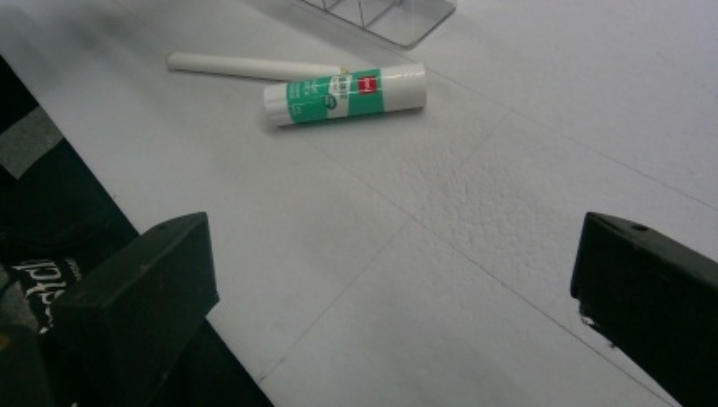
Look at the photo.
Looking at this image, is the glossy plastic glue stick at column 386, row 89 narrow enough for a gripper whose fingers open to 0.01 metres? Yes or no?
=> no
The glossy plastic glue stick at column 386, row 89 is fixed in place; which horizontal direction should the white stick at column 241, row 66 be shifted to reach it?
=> right
